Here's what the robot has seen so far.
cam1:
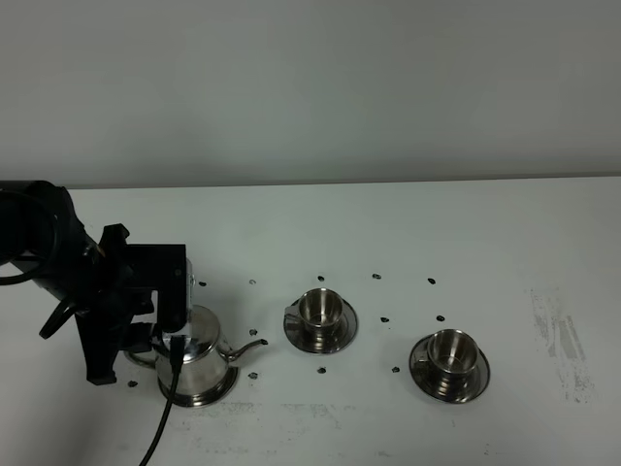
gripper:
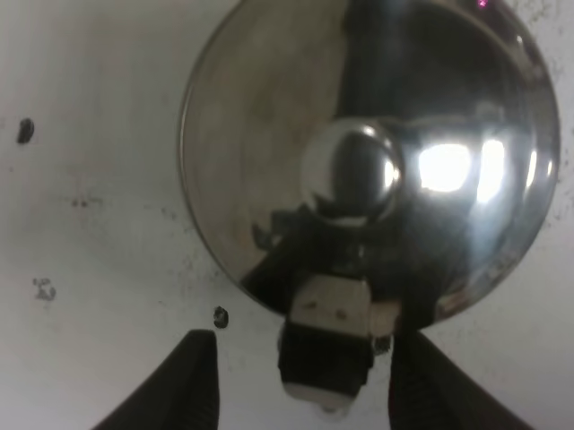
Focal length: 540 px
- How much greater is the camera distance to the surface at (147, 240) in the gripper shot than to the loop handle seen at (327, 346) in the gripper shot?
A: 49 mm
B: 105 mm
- B
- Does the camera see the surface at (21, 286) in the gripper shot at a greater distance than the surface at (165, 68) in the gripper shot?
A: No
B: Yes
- B
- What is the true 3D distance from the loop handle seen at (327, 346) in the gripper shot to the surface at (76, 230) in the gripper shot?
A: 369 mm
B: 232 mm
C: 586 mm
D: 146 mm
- D
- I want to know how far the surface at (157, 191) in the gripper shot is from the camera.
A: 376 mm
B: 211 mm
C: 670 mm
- B
